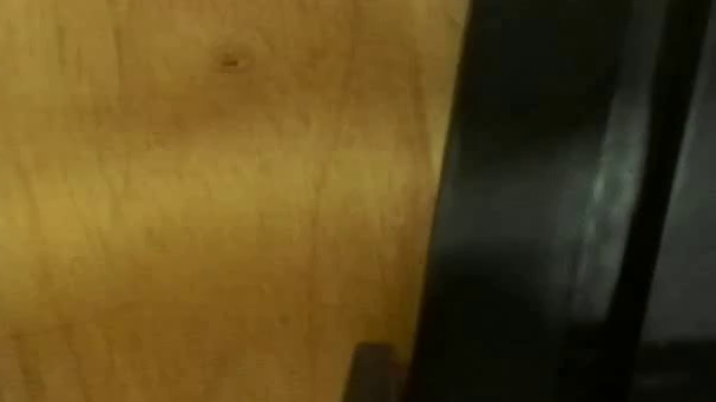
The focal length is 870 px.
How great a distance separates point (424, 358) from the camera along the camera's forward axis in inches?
5.86

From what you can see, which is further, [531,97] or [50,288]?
[50,288]

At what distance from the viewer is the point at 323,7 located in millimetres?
154

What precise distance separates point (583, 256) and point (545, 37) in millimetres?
38

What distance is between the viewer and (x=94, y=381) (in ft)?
0.543

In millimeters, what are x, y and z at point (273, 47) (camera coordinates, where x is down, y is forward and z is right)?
(-27, 156, -14)

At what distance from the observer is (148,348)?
0.164 metres

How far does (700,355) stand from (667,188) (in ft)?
0.099

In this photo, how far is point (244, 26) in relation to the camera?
155 millimetres

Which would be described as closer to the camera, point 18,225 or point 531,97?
point 531,97

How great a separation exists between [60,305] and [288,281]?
41mm

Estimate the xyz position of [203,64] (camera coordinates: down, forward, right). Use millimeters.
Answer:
(-24, 157, -26)

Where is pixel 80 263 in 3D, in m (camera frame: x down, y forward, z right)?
(0.012, 0.162, -0.050)

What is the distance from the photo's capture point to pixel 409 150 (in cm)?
15.7

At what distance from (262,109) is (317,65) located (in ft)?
0.041

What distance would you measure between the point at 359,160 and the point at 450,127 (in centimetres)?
2.0

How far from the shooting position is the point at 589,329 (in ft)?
0.489

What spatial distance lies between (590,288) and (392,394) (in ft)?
0.135

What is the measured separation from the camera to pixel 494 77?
14.2 cm

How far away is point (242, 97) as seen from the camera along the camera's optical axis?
15.7cm
